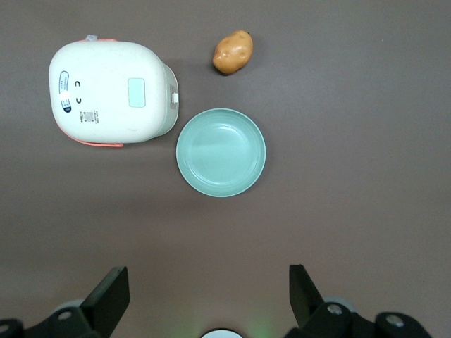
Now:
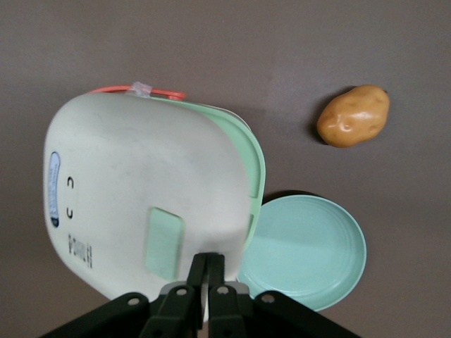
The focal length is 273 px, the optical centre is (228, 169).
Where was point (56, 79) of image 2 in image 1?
[43, 63]
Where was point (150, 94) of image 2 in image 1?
[96, 42]
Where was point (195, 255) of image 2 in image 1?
moved
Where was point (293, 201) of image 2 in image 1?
[210, 117]
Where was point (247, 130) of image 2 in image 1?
[148, 50]
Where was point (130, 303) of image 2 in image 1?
on the gripper
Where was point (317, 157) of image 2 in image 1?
[221, 85]
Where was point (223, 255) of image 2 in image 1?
moved
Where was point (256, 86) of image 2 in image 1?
[172, 45]
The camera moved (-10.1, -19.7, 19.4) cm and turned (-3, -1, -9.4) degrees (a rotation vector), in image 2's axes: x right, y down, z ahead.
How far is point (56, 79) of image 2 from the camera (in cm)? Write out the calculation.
In image 1: (43, 63)
Lens distortion: small
With the camera's turn undone = (43, 63) rotated by (3, 1, 9.4) degrees = (67, 18)
Shift in y = 18 - 79 = -61 px
Pixels from centre = 18 - 169 = -151 px
Depth = (focal length * move down - pixels from centre * move ahead) / shift = (273 * (-19.7) - (-151) * 19.4) / (-61) = (-5378.1 - (-2929.4)) / (-61) = -2448.7 / (-61) = 40.1 cm
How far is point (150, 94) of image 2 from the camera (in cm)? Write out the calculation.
In image 1: (96, 42)
Lens distortion: small
With the camera's turn undone = (96, 42) rotated by (3, 1, 9.4) degrees = (122, 5)
Shift in y = 5 - 94 = -89 px
Pixels from centre = 5 - 169 = -164 px
Depth = (focal length * move down - pixels from centre * move ahead) / shift = (273 * (-19.7) - (-164) * 19.4) / (-89) = (-5378.1 - (-3181.6)) / (-89) = -2196.5 / (-89) = 24.7 cm
